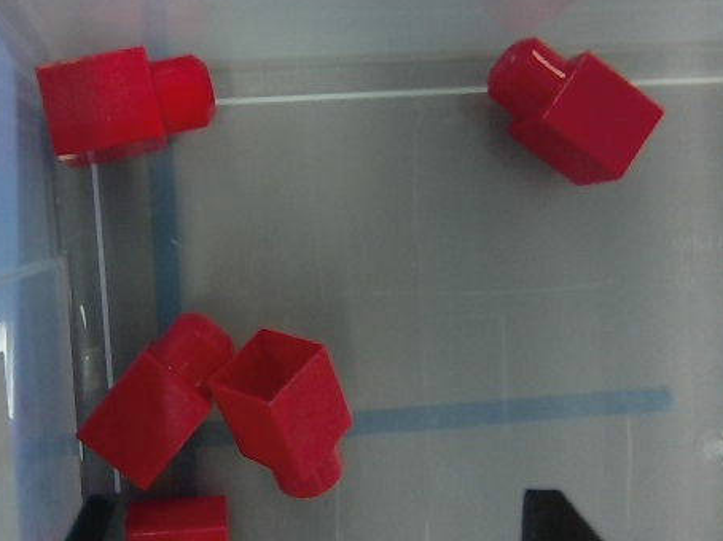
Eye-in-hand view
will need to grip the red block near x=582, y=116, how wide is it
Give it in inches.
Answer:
Close to 1.6 inches.
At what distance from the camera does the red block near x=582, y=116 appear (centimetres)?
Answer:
Its depth is about 26.7 centimetres.
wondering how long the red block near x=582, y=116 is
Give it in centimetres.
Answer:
Around 6.0 centimetres long.
